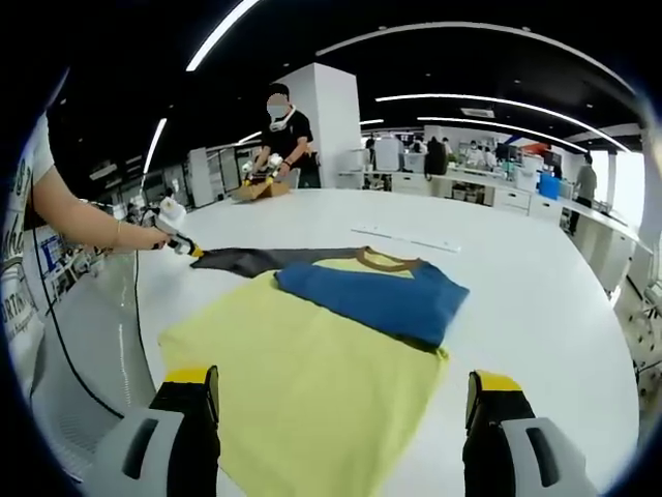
Give the depth of point <216, 265> relative to the camera. Report lengths in m. -> Somewhere near 0.484 m.
Can you tell how far point <302, 327> is from the camera? Report lengths in m. -> Close to 0.276 m.
Check whether point <404, 363> lies at a greater depth than point <271, 182>. -> no
